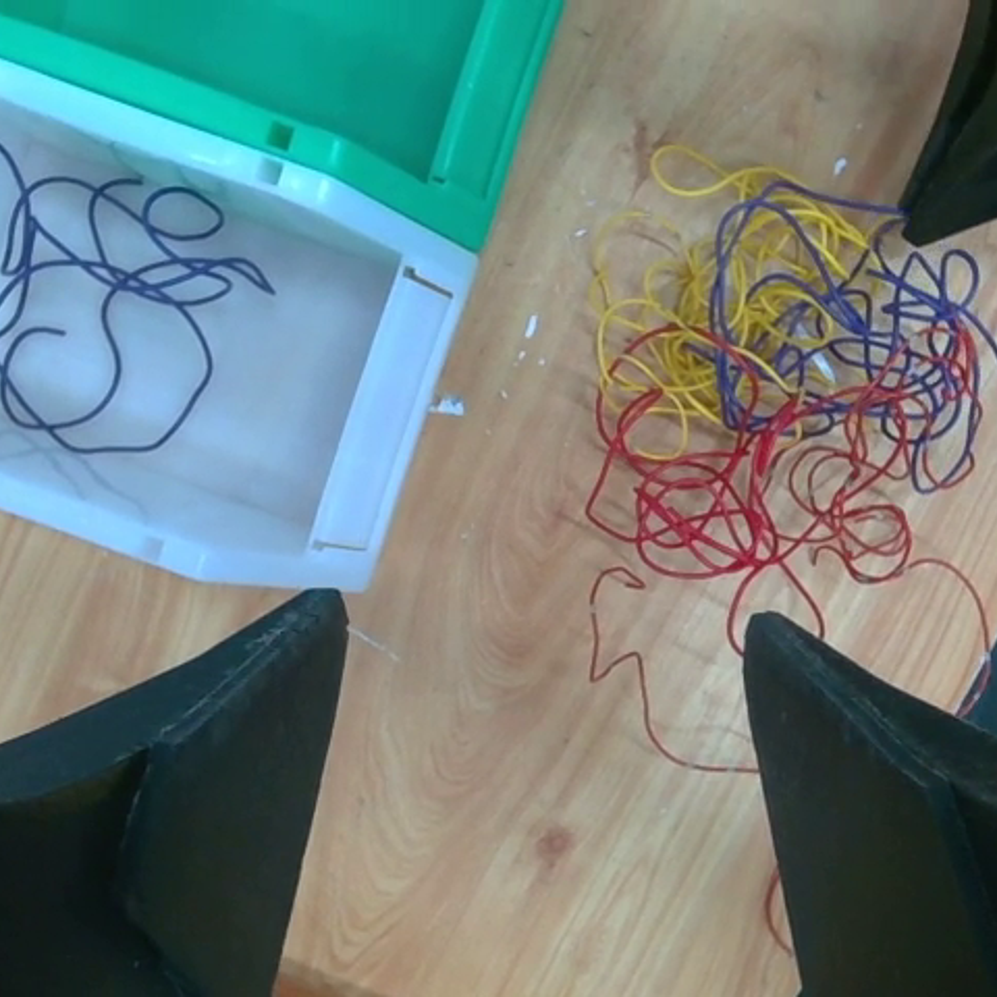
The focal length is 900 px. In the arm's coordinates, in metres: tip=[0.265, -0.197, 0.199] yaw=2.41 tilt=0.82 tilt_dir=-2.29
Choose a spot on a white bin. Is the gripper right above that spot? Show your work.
White bin: pixel (256, 503)
Going straight down, the gripper lands at: (555, 531)
Gap right in the picture ≈ -0.111 m
Gap up in the picture ≈ 0.008 m
Picture right, in the arm's axes = (cos(yaw), sin(yaw)) = (cos(2.41), sin(2.41)) = (-0.744, 0.668)
Picture up, in the arm's axes = (-sin(yaw), cos(yaw)) = (-0.668, -0.744)
Move = gap right × picture right + gap up × picture up = -0.111 × (-0.744, 0.668) + 0.008 × (-0.668, -0.744) = (0.077, -0.080) m
New position = tip + move = (0.265, -0.197) + (0.077, -0.080) = (0.342, -0.277) m
Distance to move = √(0.077² + (-0.080)²) = 0.111 m
Lined up (within 0.02 m)? 0.111 ≥ 0.02, so no
